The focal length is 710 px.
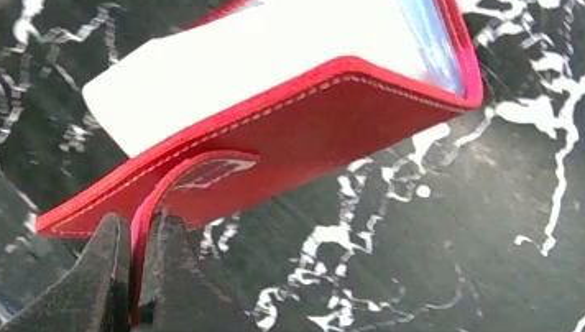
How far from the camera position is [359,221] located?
0.908ft

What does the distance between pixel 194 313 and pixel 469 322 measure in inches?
7.82

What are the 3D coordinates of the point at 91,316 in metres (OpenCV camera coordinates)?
(-0.025, 0.019, 0.086)

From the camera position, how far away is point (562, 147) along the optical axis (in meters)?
0.241

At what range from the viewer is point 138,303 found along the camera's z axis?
9.9cm

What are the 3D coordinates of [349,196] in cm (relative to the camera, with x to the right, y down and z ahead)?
(2.0, 1.1, 27.6)

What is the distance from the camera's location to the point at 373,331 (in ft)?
0.939

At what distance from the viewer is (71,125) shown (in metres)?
0.323

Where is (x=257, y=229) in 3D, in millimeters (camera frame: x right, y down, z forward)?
(-16, 26, 296)

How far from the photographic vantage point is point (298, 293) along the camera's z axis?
0.971 ft

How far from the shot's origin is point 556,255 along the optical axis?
0.251 metres

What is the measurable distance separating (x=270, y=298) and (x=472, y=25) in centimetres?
13.6

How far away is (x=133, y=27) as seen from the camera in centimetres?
29.5

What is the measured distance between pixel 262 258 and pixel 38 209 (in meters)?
0.128

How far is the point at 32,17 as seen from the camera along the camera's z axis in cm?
31.6

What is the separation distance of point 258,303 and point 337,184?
0.066 m

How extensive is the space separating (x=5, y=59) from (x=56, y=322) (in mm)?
280
